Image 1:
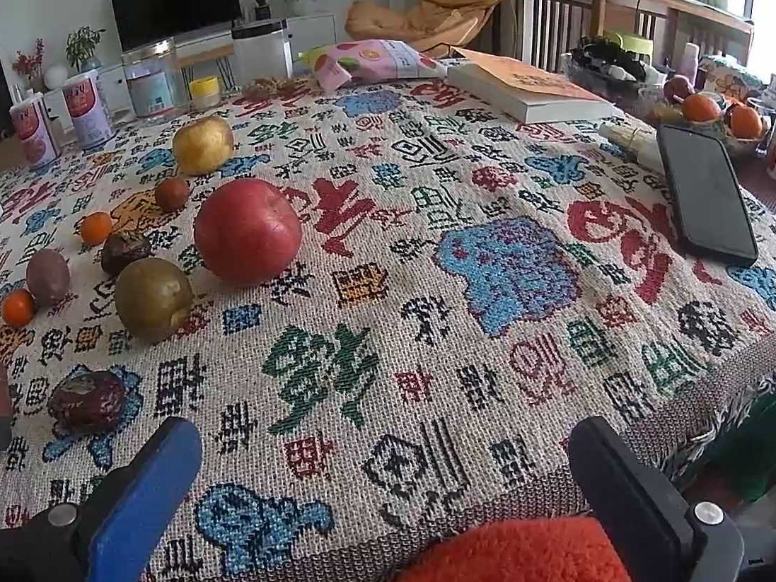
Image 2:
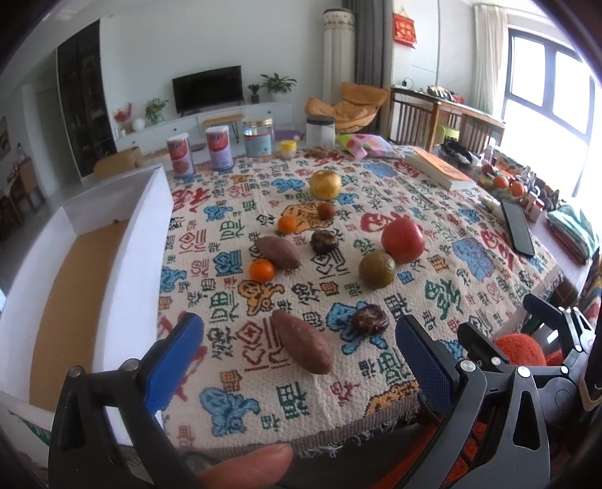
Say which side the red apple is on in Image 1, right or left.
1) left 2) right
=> 1
